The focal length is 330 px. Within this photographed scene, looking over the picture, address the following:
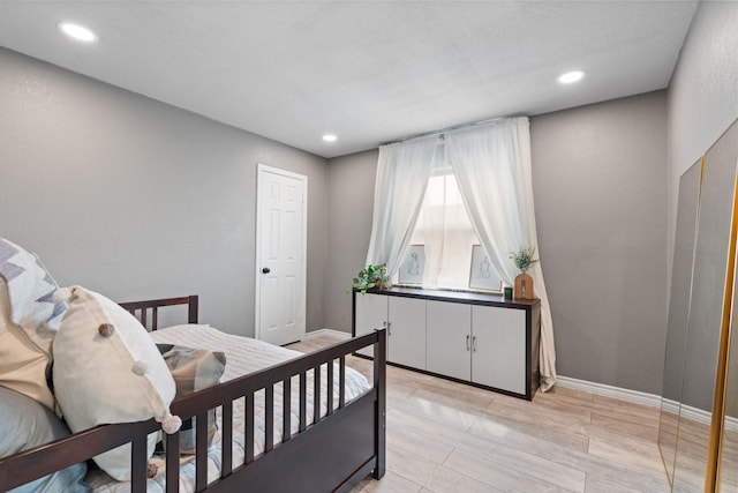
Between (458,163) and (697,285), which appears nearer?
(697,285)

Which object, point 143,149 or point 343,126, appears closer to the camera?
point 143,149

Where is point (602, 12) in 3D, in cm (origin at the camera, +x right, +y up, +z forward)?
(124, 125, 178)

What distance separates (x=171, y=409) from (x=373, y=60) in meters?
2.22

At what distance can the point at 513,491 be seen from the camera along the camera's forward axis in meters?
1.69

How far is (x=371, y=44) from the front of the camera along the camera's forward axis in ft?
6.77

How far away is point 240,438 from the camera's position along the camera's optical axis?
1211 mm

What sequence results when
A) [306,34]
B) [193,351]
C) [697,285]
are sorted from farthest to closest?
[306,34] → [697,285] → [193,351]

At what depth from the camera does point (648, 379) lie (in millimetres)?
2611

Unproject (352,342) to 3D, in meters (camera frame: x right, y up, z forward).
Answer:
(-0.08, -0.47, 1.63)

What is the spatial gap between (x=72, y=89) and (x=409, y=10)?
247 cm

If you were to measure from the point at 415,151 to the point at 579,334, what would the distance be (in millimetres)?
2389

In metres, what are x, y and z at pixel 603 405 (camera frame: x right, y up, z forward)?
(1.82, -1.24, 2.59)

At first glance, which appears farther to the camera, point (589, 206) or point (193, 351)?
point (589, 206)

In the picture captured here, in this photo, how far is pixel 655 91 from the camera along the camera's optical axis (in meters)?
2.59

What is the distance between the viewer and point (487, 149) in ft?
10.7

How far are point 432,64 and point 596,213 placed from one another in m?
1.85

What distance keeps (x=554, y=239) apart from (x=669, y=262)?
0.79 meters

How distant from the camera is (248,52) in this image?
7.06 feet

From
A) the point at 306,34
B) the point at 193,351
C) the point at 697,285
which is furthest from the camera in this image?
the point at 306,34

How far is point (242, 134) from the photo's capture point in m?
3.56

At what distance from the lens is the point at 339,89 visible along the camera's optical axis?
8.71 feet

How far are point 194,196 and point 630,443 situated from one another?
12.7 feet
